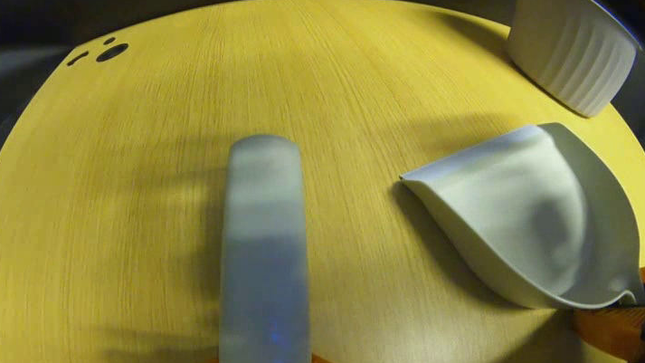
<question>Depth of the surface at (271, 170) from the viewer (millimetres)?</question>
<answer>137</answer>
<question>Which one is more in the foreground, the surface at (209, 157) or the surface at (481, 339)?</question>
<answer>surface at (481, 339)</answer>
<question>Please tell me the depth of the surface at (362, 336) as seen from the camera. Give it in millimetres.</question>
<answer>152</answer>
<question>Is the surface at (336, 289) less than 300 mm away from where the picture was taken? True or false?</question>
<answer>True.</answer>
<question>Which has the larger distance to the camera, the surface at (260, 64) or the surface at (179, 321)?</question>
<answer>surface at (260, 64)</answer>
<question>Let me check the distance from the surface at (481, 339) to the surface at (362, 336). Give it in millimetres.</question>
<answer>92</answer>
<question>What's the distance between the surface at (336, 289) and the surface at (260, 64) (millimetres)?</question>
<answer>263</answer>
